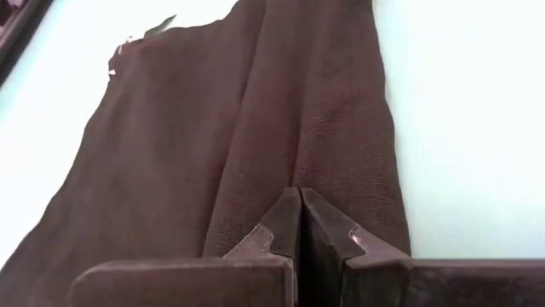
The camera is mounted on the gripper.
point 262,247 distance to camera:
2.5 in
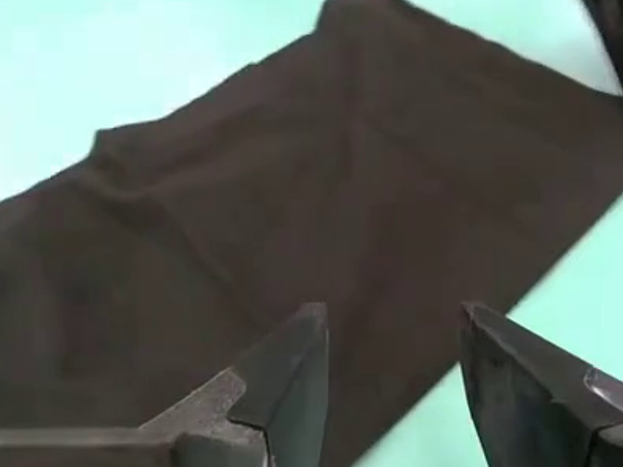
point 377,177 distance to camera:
11.0 in
